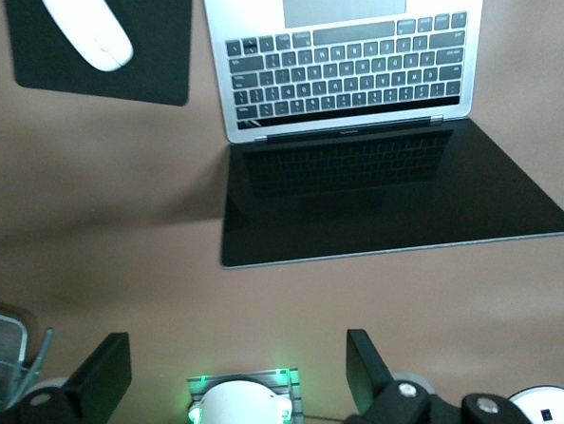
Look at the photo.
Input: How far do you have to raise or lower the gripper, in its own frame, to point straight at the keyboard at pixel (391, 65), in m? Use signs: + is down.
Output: -0.197
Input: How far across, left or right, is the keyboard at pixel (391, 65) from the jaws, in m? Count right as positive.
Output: +0.161
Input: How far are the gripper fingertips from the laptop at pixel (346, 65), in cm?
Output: 36.2
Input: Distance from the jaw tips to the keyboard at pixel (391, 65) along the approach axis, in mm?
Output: 285
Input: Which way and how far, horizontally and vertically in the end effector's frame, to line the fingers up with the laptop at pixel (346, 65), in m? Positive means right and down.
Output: +0.107, -0.196
